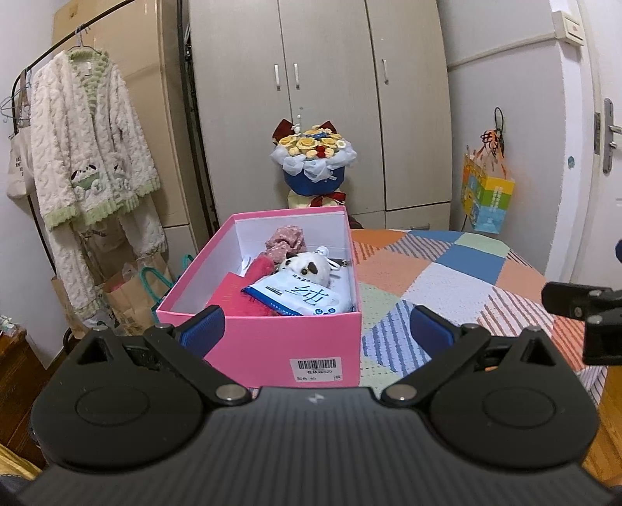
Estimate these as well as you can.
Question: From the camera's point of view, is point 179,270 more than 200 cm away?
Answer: No

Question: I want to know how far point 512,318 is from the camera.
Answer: Estimated at 33.5 cm.

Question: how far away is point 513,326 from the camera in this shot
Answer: 32.1 cm, roughly.

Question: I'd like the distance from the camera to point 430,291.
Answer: About 42.1 cm from the camera.

